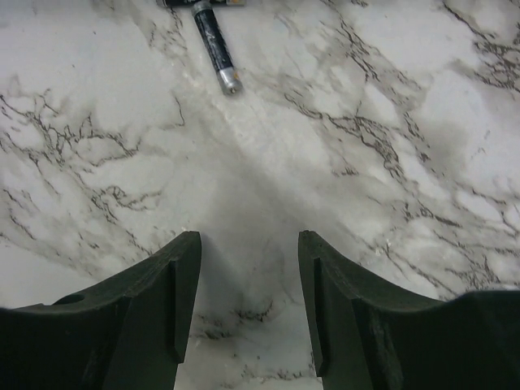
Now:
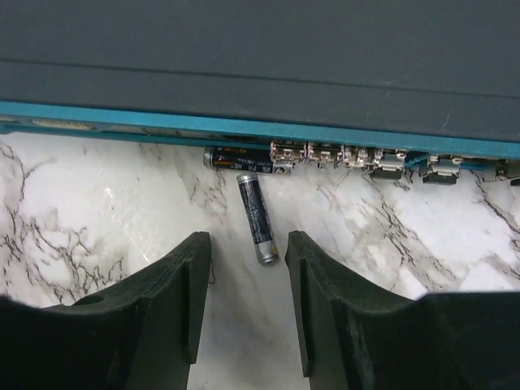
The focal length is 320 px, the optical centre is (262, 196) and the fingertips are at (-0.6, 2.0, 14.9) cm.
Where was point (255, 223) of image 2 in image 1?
[214, 51]
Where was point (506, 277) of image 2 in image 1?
[470, 82]
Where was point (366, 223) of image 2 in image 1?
[327, 44]
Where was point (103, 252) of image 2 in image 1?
[71, 110]
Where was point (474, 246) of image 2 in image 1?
[437, 54]
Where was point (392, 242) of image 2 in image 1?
[355, 60]
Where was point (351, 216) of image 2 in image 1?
[311, 40]
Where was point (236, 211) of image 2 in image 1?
[197, 50]
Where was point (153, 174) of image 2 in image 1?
[108, 25]
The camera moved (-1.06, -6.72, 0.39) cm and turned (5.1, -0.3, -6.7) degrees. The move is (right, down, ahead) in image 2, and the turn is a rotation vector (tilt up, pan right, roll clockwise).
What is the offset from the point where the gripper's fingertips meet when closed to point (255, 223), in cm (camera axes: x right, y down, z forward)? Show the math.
In image 1: (214, 51)
Lens distortion: small
Corrected for the turn = (214, 51) rotated by (-5.1, 0.3, 6.7) degrees = (232, 80)
Parallax in y = 80 − 223 = -143 px
Pixels from centre = 80 − 196 = -116 px
Depth = (focal length × move down − pixels from centre × move ahead) ÷ parallax = (320 × (-6.72) − (-116) × 0.39) ÷ (-143) = (-2150.4 − (-45.24)) ÷ (-143) = -2105.16 ÷ (-143) = 14.7 cm
Right of the camera = (x − centre x) × depth ÷ focal length = (255 − 262) × 14.7 ÷ 320 = -0.3 cm
Down from the camera = (y − centre y) × depth ÷ focal length = (223 − 196) × 14.7 ÷ 320 = 1.2 cm
From the fingertips = (right, down, depth) − fingertips = (-0.3, 1.2, 14.7) − (-0.6, 2.0, 14.9) = (0.3, -0.8, -0.2) cm
Would closing now pinch that exact spot? yes
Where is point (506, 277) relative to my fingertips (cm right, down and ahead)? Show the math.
In image 1: (470, 82)
Lens distortion: small
Corrected for the turn = (470, 82) rotated by (-5.1, 0.3, 6.7) degrees = (477, 137)
Parallax in y = 137 − 277 = -140 px
Pixels from centre = 137 − 196 = -59 px
Depth = (focal length × move down − pixels from centre × move ahead) ÷ parallax = (320 × (-6.72) − (-59) × 0.39) ÷ (-140) = (-2150.4 − (-23.01)) ÷ (-140) = -2127.39 ÷ (-140) = 15.2 cm
Right of the camera ≈ 11.8 cm
Down from the camera ≈ 3.9 cm
From the fingertips = (right, down, depth) − fingertips = (11.8, 3.9, 15.2) − (-0.6, 2.0, 14.9) = (12.4, 1.9, 0.3) cm
Would closing now pinch that exact spot? no
